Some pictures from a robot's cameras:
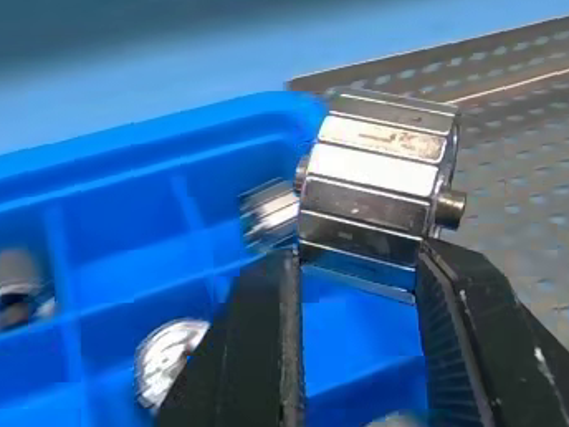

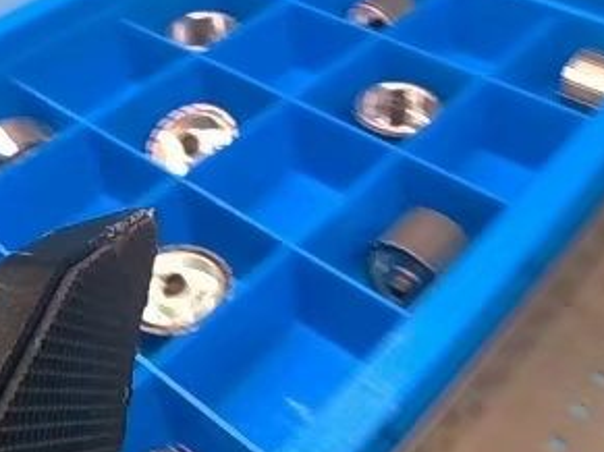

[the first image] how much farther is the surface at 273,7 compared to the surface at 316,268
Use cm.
32.2
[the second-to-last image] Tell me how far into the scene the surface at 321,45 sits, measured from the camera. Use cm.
40.7
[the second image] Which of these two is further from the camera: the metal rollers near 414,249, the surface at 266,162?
surface at 266,162
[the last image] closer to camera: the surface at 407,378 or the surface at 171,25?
surface at 407,378
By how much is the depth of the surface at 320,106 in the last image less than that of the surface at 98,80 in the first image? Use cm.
6.0
